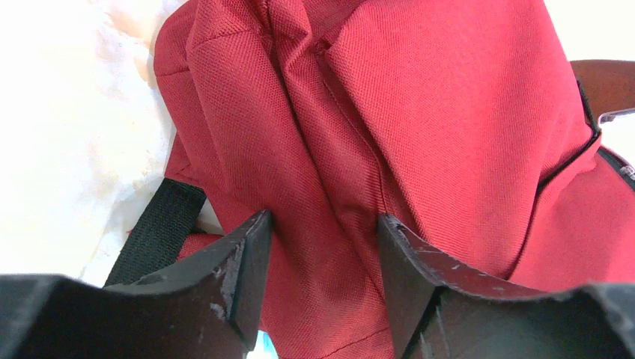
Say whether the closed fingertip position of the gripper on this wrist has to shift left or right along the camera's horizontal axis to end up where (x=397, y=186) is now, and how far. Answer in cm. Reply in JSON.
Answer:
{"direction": "right", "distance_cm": 3.3}

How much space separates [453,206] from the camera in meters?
0.161

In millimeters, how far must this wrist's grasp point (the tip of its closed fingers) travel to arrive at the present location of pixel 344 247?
16

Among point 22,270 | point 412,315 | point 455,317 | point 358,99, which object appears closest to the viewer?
point 455,317

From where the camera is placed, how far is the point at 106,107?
0.161 metres

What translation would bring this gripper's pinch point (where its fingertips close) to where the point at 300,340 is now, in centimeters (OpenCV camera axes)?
(-1.0, 5.6, 0.2)

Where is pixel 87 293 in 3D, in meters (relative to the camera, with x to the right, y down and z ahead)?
(-0.030, 0.014, 0.040)

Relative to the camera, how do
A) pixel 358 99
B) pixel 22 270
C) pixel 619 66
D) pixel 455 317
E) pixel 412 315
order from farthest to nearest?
pixel 619 66 → pixel 22 270 → pixel 358 99 → pixel 412 315 → pixel 455 317

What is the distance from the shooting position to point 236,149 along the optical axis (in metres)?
0.134

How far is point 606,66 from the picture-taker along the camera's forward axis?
0.434 metres

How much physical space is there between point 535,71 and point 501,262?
106 mm

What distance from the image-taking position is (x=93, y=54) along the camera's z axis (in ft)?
0.514

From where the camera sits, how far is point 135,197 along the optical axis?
0.173 metres

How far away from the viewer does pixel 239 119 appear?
0.420 ft

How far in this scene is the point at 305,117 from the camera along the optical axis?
131mm

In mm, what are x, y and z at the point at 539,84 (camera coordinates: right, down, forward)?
(117, -51, 173)

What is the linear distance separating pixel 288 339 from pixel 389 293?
6.1 cm

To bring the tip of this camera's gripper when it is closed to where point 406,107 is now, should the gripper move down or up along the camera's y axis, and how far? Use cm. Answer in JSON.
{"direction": "up", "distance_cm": 5.1}

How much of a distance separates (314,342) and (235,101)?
0.372 feet

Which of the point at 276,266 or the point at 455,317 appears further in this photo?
the point at 276,266

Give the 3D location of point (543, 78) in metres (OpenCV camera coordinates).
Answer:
(0.119, -0.055, 0.173)

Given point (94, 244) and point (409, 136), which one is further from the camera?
point (94, 244)

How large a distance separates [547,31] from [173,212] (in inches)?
8.83

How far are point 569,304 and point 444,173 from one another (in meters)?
0.124

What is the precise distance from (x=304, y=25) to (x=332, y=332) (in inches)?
5.26

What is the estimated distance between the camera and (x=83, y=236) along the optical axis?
0.160m
